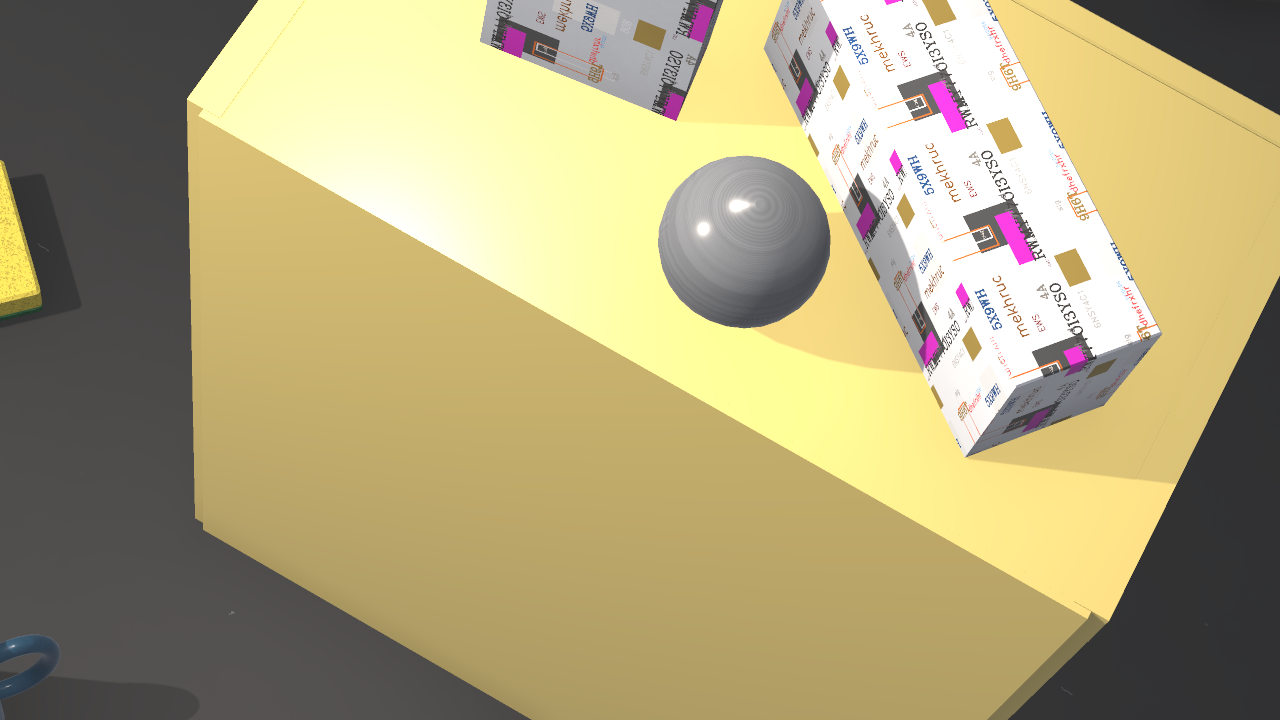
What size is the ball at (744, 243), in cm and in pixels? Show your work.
Real span ≈ 6.5 cm
Opposite edges: (744, 156), (744, 327)
Apparent span = 327 - 156 = 171 px
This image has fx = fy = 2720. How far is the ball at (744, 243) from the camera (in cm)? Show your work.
Distance from the camera = focal length · real span / apparent span = 2720 · 6.5 / 171 = 103.4 cm
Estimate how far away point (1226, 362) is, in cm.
110.0
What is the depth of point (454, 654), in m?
1.497
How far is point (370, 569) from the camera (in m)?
1.447
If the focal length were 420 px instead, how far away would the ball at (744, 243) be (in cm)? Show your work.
Distance from the camera = focal length · real span / apparent span = 420 · 6.5 / 171 = 16.0 cm
